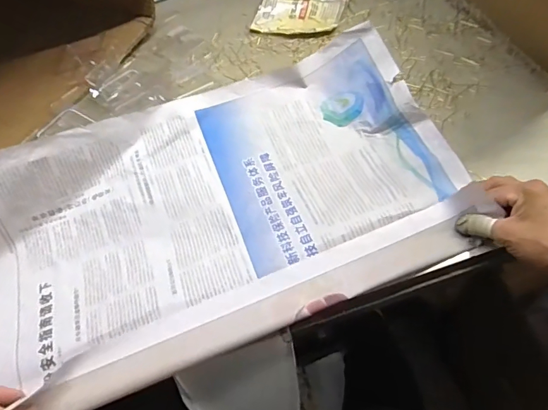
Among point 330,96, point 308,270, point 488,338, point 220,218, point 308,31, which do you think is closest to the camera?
point 308,270

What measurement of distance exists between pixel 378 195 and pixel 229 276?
188mm

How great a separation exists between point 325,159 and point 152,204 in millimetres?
214

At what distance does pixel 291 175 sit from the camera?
0.52 meters

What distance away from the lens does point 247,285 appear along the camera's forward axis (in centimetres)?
43.3

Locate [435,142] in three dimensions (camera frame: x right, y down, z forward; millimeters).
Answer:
(195, -75, 497)

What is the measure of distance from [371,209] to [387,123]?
0.13m

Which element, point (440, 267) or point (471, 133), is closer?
point (440, 267)

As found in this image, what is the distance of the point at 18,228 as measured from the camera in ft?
1.70

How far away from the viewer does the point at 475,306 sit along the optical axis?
1084mm

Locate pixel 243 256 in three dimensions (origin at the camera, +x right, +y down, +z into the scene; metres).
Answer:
(-0.030, 0.055, 0.459)

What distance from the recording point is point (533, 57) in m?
0.56

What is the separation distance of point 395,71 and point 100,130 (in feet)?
1.20

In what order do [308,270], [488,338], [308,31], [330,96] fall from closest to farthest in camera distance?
1. [308,270]
2. [330,96]
3. [308,31]
4. [488,338]

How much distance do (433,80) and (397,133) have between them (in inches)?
4.91

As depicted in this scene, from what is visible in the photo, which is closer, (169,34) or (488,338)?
(169,34)

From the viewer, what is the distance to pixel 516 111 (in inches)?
20.81

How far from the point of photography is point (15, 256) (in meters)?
0.52

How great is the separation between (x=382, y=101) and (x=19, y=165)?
0.42 meters

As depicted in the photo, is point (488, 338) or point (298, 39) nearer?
point (298, 39)

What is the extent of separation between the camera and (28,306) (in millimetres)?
478

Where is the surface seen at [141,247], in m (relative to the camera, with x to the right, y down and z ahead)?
(-0.147, 0.048, 0.497)

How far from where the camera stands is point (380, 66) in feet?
1.75
